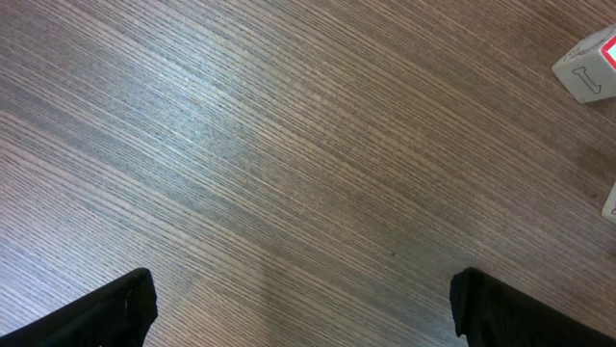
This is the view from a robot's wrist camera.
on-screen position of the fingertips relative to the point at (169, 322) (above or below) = above
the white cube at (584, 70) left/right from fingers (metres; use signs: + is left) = -0.157
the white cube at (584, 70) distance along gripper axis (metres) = 0.114
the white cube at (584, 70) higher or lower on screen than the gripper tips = higher
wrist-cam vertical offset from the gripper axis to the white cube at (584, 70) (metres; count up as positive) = 0.048
